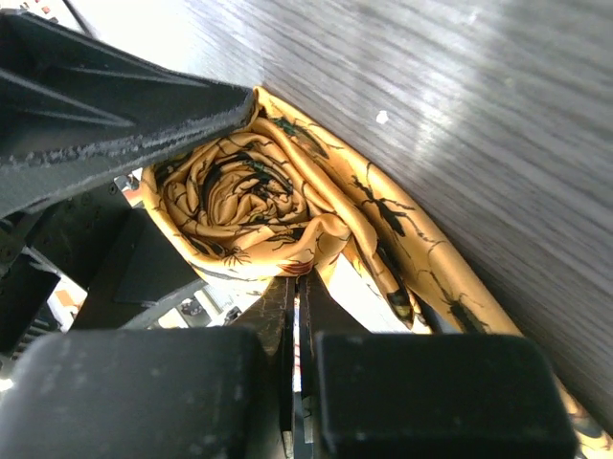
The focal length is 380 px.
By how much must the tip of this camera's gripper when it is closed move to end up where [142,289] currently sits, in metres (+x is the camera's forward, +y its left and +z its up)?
(0.018, 0.072, -0.009)

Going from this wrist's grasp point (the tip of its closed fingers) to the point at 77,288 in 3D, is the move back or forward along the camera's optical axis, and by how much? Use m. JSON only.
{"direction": "forward", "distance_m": 0.020}

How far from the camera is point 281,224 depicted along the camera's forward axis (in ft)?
0.40

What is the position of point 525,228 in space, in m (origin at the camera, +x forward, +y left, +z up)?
(0.069, -0.040, 0.000)

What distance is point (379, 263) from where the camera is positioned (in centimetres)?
10.7

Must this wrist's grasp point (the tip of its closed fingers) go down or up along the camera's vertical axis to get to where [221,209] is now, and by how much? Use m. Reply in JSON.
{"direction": "up", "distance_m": 0.025}

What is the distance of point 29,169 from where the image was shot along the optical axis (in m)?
0.10

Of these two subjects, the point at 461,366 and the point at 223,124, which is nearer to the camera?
the point at 461,366

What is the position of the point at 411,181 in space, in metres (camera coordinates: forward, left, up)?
(0.089, -0.025, 0.011)

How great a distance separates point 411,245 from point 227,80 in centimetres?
9.8

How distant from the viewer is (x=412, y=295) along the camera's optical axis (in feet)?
0.38

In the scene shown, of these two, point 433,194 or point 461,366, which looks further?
point 433,194

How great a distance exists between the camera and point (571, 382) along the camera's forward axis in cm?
9.2

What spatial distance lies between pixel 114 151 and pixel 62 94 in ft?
0.09

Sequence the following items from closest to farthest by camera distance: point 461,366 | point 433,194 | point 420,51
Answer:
point 461,366, point 420,51, point 433,194

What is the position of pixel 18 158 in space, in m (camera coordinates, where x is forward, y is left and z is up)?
(0.098, 0.076, 0.019)

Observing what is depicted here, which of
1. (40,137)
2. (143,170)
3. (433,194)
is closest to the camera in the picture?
(433,194)

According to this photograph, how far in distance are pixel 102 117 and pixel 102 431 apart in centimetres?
10.4

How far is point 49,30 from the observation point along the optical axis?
0.12m

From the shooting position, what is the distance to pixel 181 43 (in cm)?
16.1

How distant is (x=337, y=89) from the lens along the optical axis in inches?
3.50

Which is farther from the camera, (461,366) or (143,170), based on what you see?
(143,170)

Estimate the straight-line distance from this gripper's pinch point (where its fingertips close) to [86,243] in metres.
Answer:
0.10

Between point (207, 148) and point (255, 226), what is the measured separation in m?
0.03

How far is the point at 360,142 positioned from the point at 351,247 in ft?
0.12

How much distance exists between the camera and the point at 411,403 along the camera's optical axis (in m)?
0.03

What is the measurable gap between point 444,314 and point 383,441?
78 millimetres
